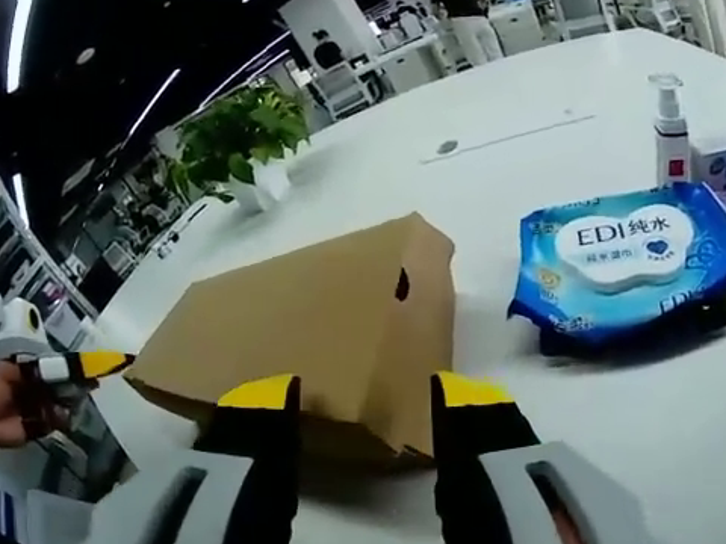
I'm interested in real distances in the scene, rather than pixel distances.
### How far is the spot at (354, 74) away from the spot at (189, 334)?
approximately 327.7 centimetres

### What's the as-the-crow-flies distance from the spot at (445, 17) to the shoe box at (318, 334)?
approximately 288.5 centimetres

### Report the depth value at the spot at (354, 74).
approximately 279.8 centimetres

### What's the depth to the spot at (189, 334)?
approximately 24.6 centimetres

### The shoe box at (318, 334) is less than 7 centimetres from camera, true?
no

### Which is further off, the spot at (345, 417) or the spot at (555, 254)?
the spot at (555, 254)

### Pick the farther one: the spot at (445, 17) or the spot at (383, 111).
the spot at (445, 17)

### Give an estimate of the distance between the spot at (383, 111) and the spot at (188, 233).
approximately 85.8 centimetres

